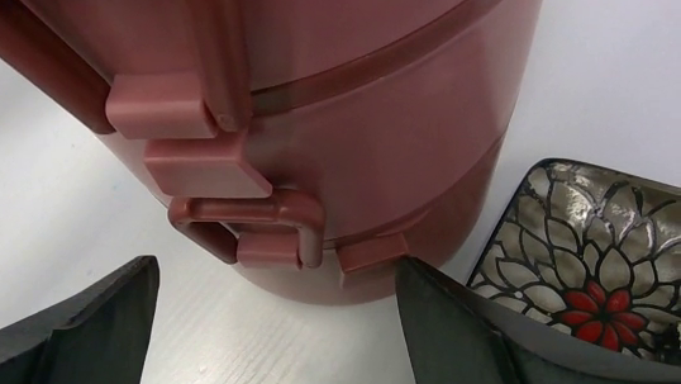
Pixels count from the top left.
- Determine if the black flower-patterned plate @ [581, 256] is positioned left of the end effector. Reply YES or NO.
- NO.
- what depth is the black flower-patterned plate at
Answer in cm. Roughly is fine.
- 20 cm.
